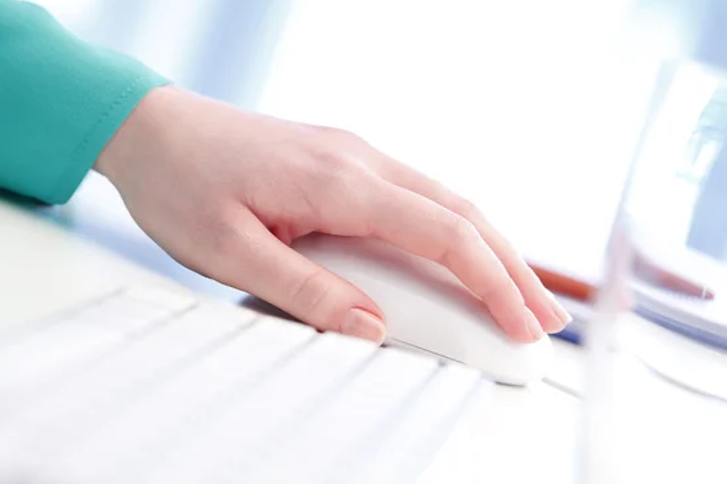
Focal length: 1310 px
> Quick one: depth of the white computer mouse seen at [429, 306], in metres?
0.437m or so.
